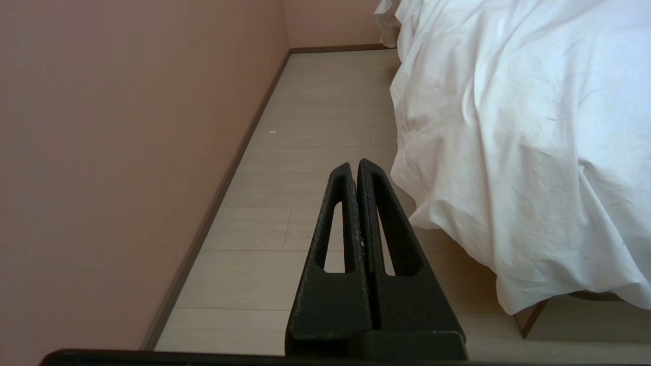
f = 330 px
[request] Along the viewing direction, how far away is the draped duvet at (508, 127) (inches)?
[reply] about 14.7 inches
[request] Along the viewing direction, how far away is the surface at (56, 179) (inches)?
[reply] about 22.2 inches
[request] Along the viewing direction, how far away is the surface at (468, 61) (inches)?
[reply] about 18.9 inches
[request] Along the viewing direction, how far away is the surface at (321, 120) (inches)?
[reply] about 66.7 inches
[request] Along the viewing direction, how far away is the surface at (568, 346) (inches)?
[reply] about 29.0 inches
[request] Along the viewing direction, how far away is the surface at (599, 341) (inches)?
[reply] about 28.9 inches
